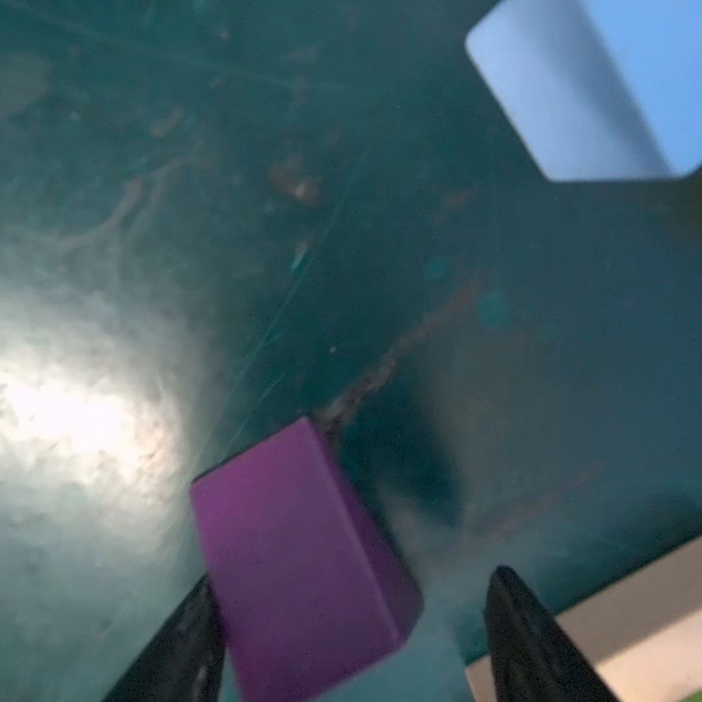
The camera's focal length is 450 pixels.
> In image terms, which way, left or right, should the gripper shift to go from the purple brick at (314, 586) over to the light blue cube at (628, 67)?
Right.
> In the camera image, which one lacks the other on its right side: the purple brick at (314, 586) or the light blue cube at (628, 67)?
The light blue cube.
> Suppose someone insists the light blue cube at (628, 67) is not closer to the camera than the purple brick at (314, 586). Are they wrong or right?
Wrong.
